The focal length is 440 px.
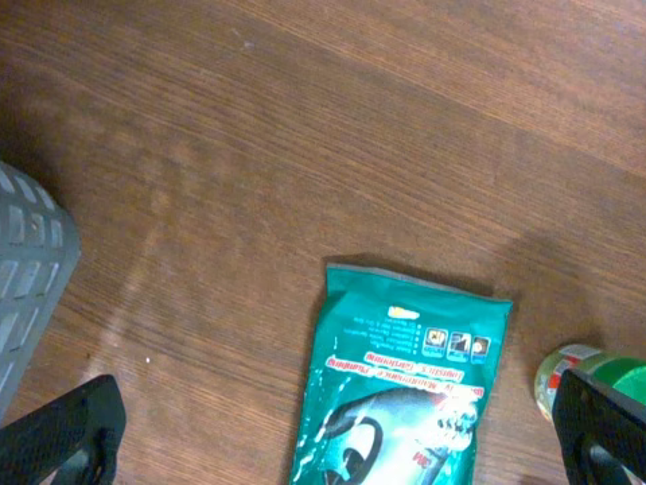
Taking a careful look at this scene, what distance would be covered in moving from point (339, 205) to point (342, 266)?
1.90 inches

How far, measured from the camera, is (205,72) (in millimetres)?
354

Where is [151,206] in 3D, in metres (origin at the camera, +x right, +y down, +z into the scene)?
(-0.132, -0.028, 0.344)

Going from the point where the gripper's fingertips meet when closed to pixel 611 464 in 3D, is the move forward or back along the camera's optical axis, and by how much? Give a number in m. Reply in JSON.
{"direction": "back", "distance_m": 0.018}

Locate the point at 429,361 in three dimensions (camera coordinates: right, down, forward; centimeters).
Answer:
(7.7, 8.5, 30.9)

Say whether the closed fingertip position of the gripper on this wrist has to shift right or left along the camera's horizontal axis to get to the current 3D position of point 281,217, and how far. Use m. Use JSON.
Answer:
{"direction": "left", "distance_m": 0.035}

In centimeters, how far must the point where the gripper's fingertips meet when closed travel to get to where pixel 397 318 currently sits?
22.5

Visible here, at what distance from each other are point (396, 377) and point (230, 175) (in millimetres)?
198

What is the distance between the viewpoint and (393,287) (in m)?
0.321

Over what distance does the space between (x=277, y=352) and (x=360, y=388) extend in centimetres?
6.8

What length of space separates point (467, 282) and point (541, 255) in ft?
0.214

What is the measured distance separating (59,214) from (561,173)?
1.250 feet

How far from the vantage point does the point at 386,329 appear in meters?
0.313

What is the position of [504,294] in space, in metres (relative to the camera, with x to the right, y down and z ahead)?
(0.144, 0.041, 0.340)

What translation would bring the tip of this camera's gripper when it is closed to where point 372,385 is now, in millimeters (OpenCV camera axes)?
(32, 70, 219)

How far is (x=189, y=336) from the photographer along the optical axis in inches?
13.17

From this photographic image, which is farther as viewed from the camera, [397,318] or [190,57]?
[190,57]

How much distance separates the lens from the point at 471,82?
0.356 m

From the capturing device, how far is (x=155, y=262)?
340mm

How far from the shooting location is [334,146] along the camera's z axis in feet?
1.147

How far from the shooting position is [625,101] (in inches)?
13.95

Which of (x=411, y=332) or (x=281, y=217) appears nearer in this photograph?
(x=411, y=332)

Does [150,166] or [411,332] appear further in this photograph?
[150,166]

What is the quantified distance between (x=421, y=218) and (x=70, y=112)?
289 millimetres

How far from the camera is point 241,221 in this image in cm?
34.3
